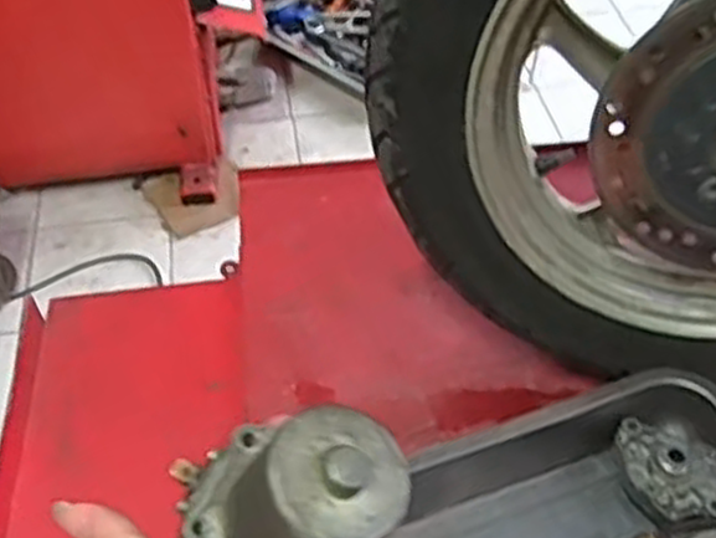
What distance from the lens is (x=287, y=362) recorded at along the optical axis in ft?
2.34

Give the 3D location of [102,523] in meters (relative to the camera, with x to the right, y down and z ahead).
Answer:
(-0.097, 0.096, 0.344)

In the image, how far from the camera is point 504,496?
0.63 metres

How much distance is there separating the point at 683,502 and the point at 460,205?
0.771ft

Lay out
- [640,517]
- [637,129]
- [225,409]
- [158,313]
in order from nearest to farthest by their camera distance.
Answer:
[637,129], [640,517], [225,409], [158,313]

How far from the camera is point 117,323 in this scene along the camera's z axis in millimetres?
766

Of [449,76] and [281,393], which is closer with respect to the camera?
[449,76]

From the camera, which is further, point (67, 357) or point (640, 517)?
point (67, 357)

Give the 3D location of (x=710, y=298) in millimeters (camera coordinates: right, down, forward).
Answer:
(233, 20, 644)

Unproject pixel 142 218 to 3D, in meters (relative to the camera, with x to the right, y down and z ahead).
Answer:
(-0.313, -0.073, 1.317)

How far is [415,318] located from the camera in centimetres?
75.3

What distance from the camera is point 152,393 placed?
718 mm

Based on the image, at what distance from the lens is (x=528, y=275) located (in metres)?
0.64

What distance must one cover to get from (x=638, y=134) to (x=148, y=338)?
1.360ft

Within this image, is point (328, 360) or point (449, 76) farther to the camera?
point (328, 360)

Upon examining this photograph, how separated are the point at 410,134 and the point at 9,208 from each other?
916 mm

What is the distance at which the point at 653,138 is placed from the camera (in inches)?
21.42

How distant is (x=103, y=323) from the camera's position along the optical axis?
2.522 feet

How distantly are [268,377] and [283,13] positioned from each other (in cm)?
103.9

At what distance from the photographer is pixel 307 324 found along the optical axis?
744mm

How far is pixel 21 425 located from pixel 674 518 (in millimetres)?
462

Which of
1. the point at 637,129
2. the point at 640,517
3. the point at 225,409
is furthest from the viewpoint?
the point at 225,409

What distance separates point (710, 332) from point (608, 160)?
6.29 inches
